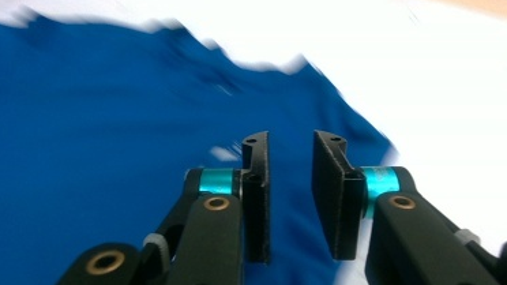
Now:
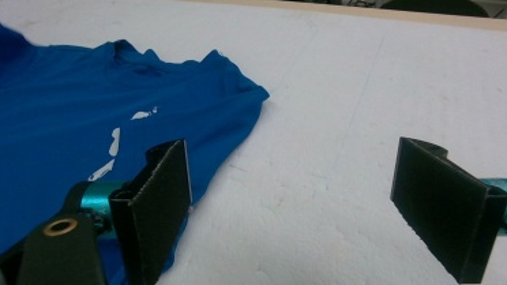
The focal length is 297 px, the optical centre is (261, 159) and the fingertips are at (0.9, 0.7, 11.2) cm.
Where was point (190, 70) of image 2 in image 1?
[276, 86]
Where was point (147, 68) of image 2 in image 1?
[218, 76]
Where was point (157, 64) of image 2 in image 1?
[229, 70]
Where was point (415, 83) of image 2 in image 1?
out of view
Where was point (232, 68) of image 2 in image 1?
[335, 96]
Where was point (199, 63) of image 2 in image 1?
[288, 77]
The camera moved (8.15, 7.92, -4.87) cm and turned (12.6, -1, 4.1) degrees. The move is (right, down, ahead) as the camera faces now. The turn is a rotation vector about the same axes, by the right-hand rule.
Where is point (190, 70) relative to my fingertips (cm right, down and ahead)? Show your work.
Match in image 1: (276, 86)
Lens distortion: small
Corrected for the turn = (276, 86) rotated by (-12.6, 1, -4.1) degrees = (278, 152)
Disparity in x = 278 - 190 = 88 px
Pixels from centre = 278 - 261 = 17 px
Depth = (focal length · move right - pixels from centre · move ahead) / disparity = (297 · 8.15 - 17 · (-4.87)) / 88 = (2420.55 - (-82.79)) / 88 = 2503.34 / 88 = 28.4 cm
Right of the camera = (x - centre x) · depth / focal length = (190 - 261) · 28.4 / 297 = -6.8 cm
Down from the camera = (y - centre y) · depth / focal length = (70 - 159) · 28.4 / 297 = -8.5 cm
Offset = (right, down, depth) - fingertips = (-6.8, -8.5, 28.4) - (0.9, 0.7, 11.2) = (-7.7, -9.2, 17.2) cm
Would the fingertips close on that exact spot? no
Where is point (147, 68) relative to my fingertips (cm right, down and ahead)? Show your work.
Match in image 1: (218, 76)
Lens distortion: small
Corrected for the turn = (218, 76) rotated by (-12.6, 1, -4.1) degrees = (221, 146)
Disparity in y = 146 - 68 = 78 px
Pixels from centre = 146 - 159 = -13 px
Depth = (focal length · move down - pixels from centre · move ahead) / disparity = (297 · 7.92 - (-13) · (-4.87)) / 78 = (2352.24 - 63.31) / 78 = 2288.93 / 78 = 29.3 cm
Right of the camera = (x - centre x) · depth / focal length = (147 - 261) · 29.3 / 297 = -11.2 cm
Down from the camera = (y - centre y) · depth / focal length = (68 - 159) · 29.3 / 297 = -9.0 cm
Offset = (right, down, depth) - fingertips = (-11.2, -9.0, 29.3) - (0.9, 0.7, 11.2) = (-12.1, -9.7, 18.1) cm
Would the fingertips close on that exact spot? no
